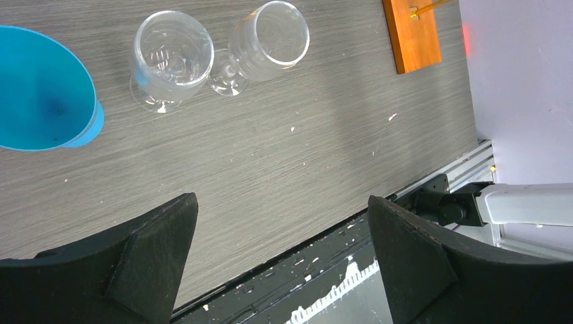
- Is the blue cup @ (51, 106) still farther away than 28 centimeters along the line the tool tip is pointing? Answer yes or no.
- no
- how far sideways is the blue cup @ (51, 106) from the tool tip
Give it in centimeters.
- left: 23.3 centimeters
